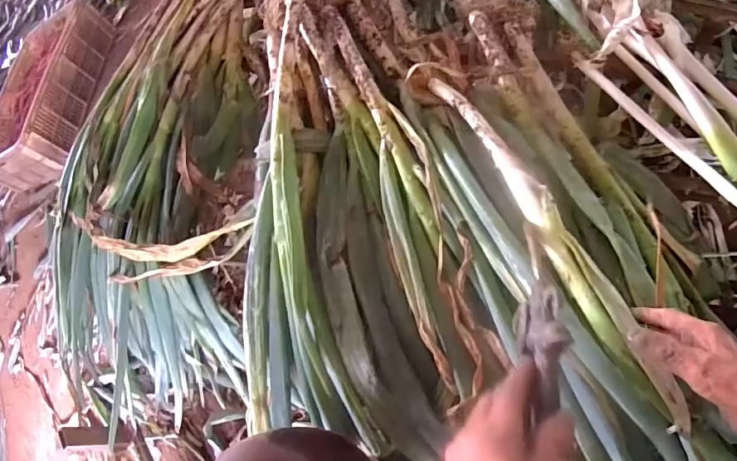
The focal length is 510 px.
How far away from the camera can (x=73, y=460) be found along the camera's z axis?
0.856 meters

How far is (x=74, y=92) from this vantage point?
1501mm

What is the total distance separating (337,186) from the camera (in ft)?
2.153

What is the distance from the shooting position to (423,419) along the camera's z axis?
1.783 feet

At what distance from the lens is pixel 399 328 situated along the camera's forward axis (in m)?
0.573

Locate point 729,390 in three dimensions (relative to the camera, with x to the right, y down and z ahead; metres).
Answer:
(0.249, 0.107, 0.277)

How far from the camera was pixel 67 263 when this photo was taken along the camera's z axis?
855 mm

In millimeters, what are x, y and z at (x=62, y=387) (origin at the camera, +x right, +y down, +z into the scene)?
(-938, 385, 1262)

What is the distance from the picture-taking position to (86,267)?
85.6 centimetres

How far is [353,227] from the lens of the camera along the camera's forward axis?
2.068 feet

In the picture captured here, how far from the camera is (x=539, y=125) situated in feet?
1.985

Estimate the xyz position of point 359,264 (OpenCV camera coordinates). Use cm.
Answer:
(-1.0, 4.0, 61.1)
